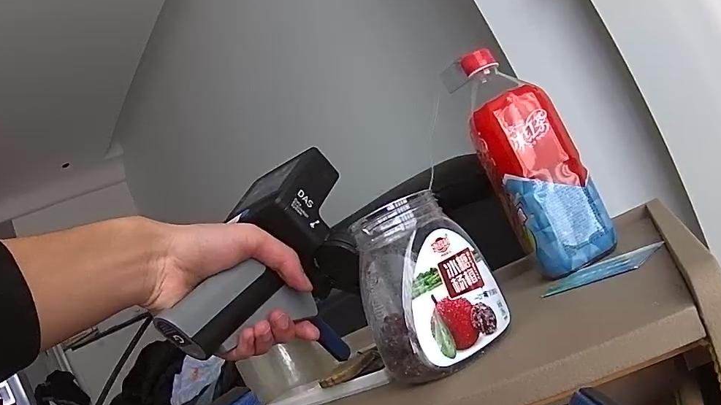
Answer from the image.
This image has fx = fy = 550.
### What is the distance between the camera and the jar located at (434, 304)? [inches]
12.5 in

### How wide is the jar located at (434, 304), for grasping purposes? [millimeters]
84 mm

